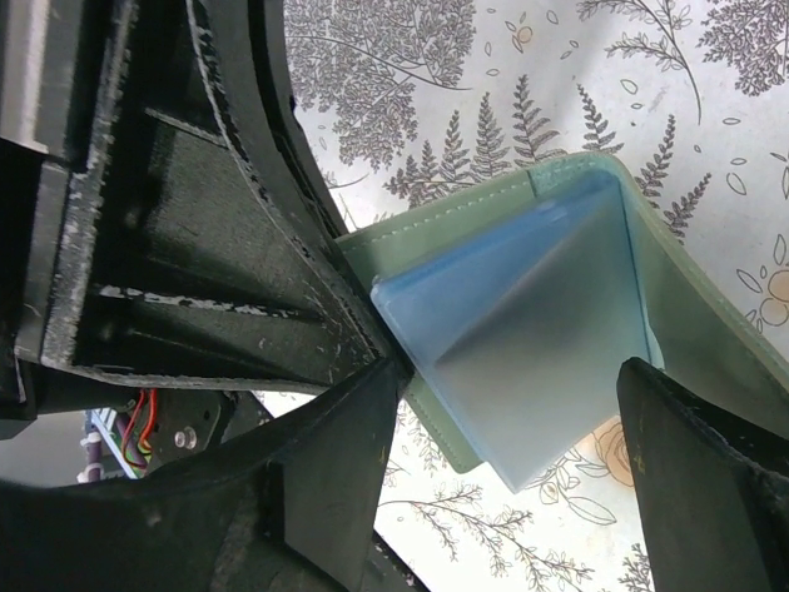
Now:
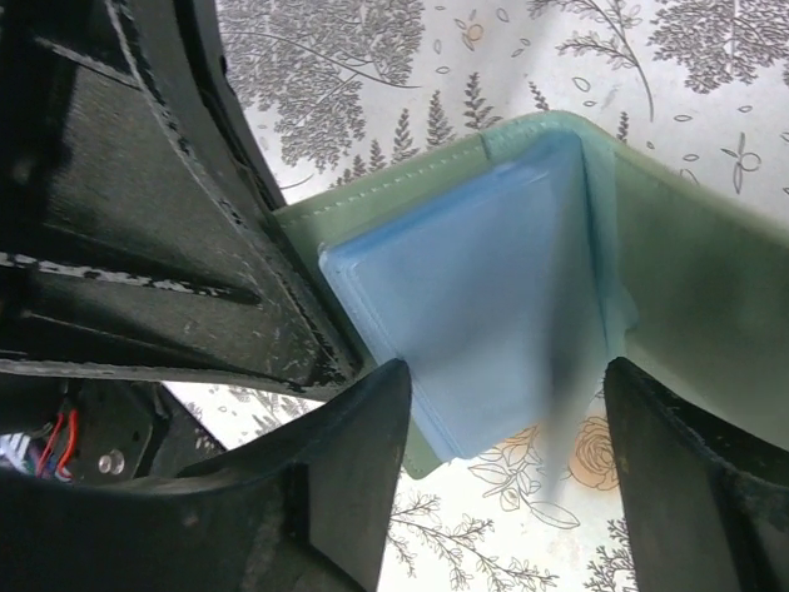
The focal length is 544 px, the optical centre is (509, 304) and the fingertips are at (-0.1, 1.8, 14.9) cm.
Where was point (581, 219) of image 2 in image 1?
[622, 248]
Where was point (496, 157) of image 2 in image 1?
[543, 193]
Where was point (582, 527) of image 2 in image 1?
[619, 524]
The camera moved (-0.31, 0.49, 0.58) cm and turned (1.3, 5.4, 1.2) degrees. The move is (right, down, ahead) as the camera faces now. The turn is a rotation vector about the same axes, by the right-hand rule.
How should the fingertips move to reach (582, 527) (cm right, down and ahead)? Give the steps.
Match in image 1: (619, 524)
Lens distortion: small
Without the rotation = (619, 524) rotated by (-1.3, -5.4, -1.2) degrees = (572, 533)
Disparity in x = 572 - 582 = -10 px
Pixels from centre = 572 - 509 = 63 px
Depth = (focal length · move right - pixels from centre · move ahead) / disparity = (544 · (-0.31) - 63 · 0.58) / (-10) = (-168.64 - 36.54) / (-10) = -205.18 / (-10) = 20.5 cm
Right of the camera = (x - centre x) · depth / focal length = (582 - 509) · 20.5 / 544 = 2.8 cm
Down from the camera = (y - centre y) · depth / focal length = (527 - 304) · 20.5 / 544 = 8.4 cm
Offset = (right, down, depth) - fingertips = (2.8, 8.4, 20.5) - (-0.1, 1.8, 14.9) = (2.9, 6.6, 5.6) cm
Between the fingers? no
